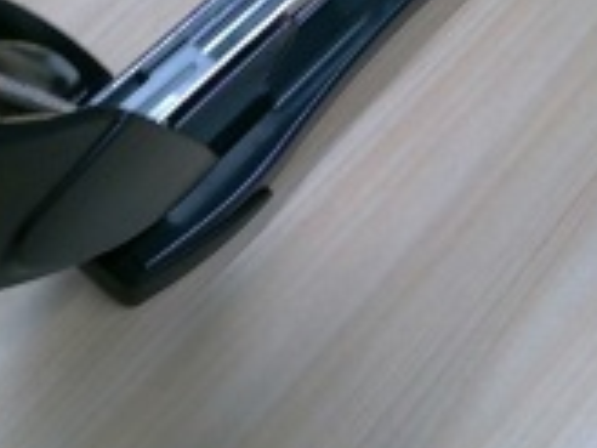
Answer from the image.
Estimate the distance between the camera and the opened stapler seen at (209,111). 0.194 metres
Estimate the distance between the camera and the surface at (30,336). 0.202 metres
nearer the camera? the surface at (187,30) or the surface at (380,56) the surface at (187,30)
Tell me how far into the scene the surface at (20,260) sits, measured from the camera. 0.140 metres
Let me know the depth of the surface at (296,347). 0.208 metres
For this image, is the surface at (384,253) less than 0.13 metres away from the camera? (yes/no) no
How far is the opened stapler seen at (209,111) away from the surface at (336,274)? 0.058 metres
How far away does the surface at (336,274) sit from the point where this was shot? 0.218 metres
